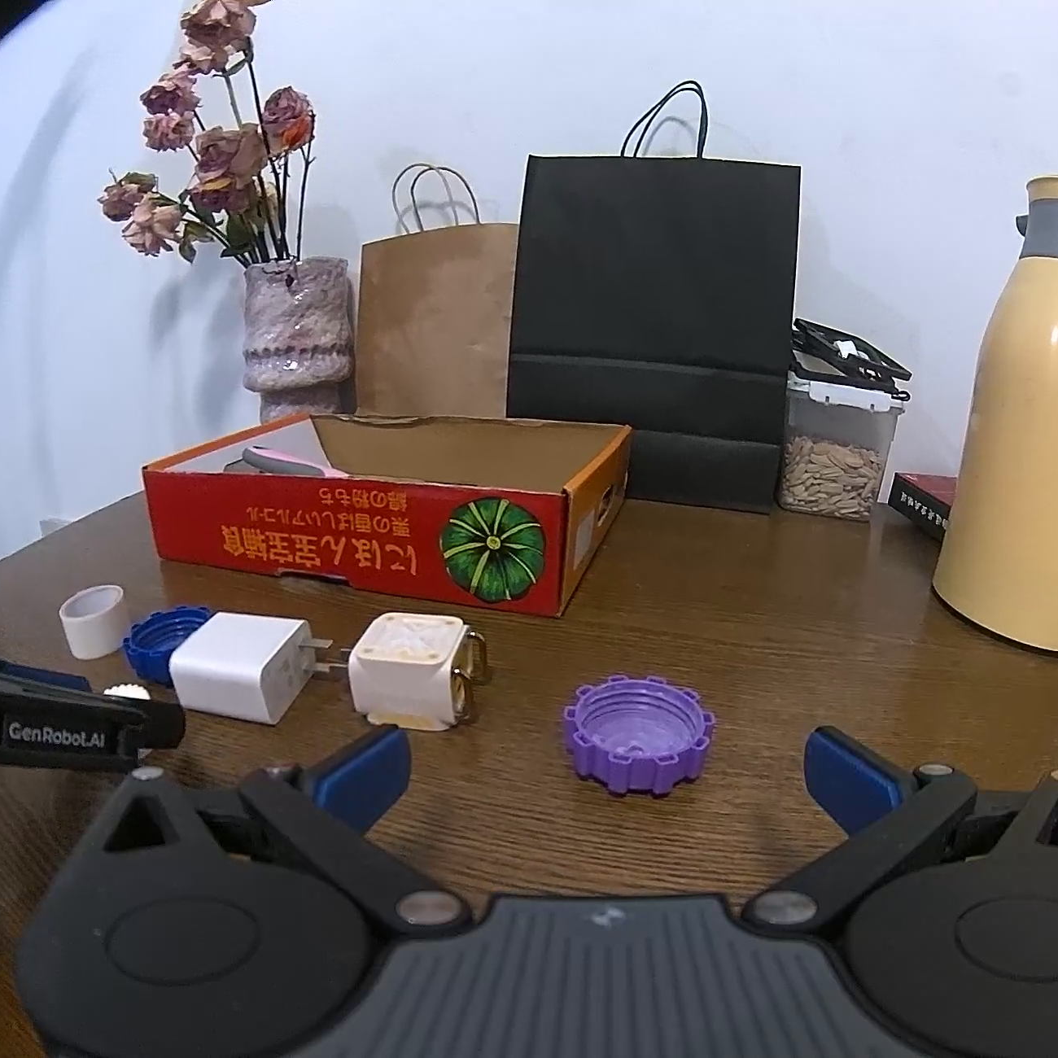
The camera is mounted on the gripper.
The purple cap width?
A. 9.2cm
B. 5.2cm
B. 5.2cm
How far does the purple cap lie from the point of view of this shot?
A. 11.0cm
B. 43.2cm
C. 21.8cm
C. 21.8cm
